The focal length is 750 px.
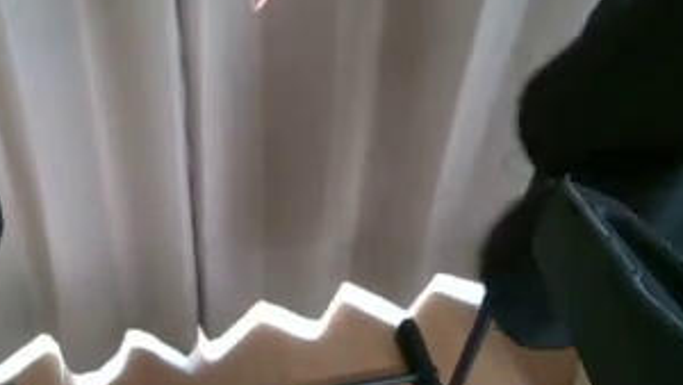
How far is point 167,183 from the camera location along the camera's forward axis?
3.471ft

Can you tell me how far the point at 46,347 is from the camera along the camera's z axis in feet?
4.317

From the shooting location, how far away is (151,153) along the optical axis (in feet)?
3.365

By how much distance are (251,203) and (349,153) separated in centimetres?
17.5

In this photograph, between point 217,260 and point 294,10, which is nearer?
point 294,10

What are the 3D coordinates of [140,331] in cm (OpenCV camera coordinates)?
(-38.0, 26.0, 135.7)

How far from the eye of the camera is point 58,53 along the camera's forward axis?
0.880 m

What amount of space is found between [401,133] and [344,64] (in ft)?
0.675

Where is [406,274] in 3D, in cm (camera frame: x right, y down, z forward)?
(11.3, 15.2, 141.4)

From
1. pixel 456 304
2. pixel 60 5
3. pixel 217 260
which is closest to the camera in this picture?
pixel 60 5

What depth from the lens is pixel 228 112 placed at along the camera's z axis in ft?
3.368

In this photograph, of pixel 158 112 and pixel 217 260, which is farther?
pixel 217 260

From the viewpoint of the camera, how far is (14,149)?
0.941 meters

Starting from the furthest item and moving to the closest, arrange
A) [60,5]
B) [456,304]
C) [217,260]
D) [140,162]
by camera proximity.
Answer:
[456,304], [217,260], [140,162], [60,5]

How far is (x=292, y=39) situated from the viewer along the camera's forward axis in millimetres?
999

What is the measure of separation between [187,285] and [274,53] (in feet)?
1.418

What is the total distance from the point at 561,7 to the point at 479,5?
161mm

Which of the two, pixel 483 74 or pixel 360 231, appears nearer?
pixel 483 74

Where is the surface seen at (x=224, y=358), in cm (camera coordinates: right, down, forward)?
(-22.5, 31.6, 139.8)

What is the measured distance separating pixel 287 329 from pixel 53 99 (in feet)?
2.366

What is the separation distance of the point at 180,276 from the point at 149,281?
7.8 cm

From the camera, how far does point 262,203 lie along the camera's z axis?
1236mm

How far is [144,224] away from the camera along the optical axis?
113.8 cm
